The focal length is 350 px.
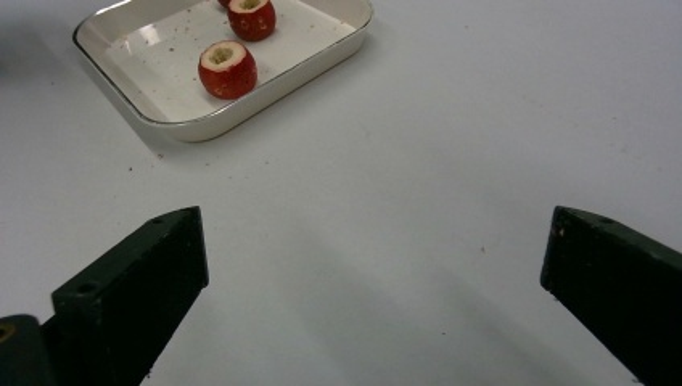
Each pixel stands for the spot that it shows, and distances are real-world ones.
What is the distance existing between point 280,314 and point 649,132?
0.19 meters

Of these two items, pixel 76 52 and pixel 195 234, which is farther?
pixel 76 52

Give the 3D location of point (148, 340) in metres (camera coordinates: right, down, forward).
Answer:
(-0.036, 0.028, 0.066)

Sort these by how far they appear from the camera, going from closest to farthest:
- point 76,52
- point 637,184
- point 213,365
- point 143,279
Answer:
point 143,279, point 213,365, point 637,184, point 76,52

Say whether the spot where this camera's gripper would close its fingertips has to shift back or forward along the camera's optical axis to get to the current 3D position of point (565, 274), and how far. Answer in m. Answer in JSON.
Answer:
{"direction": "back", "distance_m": 0.031}

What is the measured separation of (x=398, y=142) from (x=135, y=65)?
17.4 centimetres

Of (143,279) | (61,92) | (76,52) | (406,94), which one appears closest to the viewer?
(143,279)

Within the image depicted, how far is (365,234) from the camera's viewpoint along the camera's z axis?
0.14 meters

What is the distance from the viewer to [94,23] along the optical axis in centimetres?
22.7

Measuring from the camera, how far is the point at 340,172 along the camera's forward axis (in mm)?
161

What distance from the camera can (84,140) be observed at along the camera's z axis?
0.18m

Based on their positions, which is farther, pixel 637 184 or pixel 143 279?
pixel 637 184

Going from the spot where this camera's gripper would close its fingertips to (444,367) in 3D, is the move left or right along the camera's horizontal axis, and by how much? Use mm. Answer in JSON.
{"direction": "right", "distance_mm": 25}

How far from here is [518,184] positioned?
151mm

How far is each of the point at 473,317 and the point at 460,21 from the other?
0.637ft

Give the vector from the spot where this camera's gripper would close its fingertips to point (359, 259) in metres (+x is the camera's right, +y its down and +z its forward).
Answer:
(-0.001, 0.017, 0.022)

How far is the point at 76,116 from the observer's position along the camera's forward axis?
0.20 meters

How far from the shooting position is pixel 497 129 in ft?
0.56

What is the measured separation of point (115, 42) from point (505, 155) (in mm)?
257

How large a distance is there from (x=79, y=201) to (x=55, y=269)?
1.34 inches

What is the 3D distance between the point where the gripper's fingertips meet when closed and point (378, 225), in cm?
3.1

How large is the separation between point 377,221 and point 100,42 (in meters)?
0.22

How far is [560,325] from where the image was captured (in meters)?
0.12

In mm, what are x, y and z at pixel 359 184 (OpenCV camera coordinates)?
(9, -4, 156)

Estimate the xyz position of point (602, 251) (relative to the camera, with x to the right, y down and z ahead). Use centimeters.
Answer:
(5.4, 1.2, 7.1)

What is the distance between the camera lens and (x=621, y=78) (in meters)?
0.19
